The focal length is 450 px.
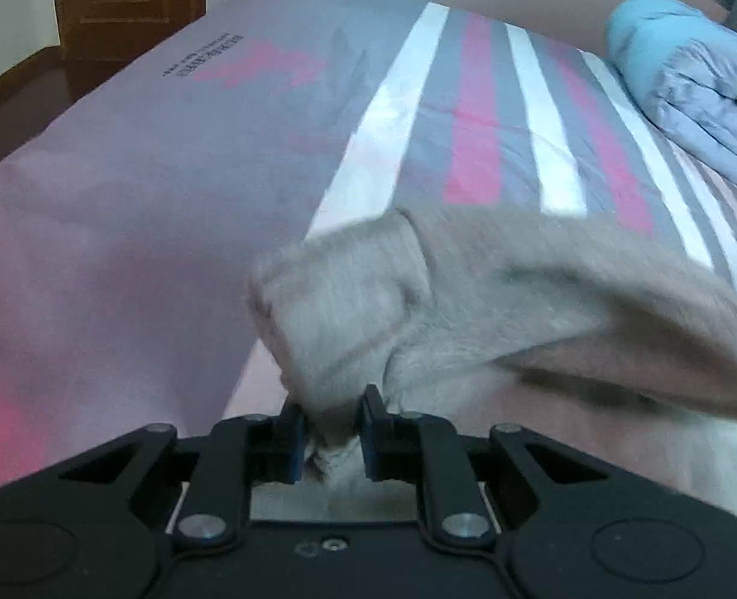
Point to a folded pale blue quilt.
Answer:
[719, 101]

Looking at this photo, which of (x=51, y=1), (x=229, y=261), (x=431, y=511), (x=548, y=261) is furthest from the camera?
(x=51, y=1)

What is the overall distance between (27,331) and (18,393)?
0.151 feet

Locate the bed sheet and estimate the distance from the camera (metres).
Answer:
(472, 125), 0.493 metres

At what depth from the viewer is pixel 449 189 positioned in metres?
0.398

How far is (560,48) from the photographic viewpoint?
883 millimetres

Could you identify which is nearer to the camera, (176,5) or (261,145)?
(261,145)

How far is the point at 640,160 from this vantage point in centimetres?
55.1

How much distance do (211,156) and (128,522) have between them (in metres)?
0.368

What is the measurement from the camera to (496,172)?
1.419 feet

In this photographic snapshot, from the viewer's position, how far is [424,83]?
1.790 ft

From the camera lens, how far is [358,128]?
17.28 inches

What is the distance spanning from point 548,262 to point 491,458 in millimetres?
129

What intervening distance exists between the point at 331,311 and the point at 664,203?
0.540m

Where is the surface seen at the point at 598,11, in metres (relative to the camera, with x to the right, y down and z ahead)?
(0.797, -0.963, 1.118)

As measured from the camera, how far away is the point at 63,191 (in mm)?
309

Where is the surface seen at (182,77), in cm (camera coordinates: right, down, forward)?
(-22.2, -27.2, 45.6)

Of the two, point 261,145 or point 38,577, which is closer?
point 38,577

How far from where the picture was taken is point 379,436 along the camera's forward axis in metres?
0.112
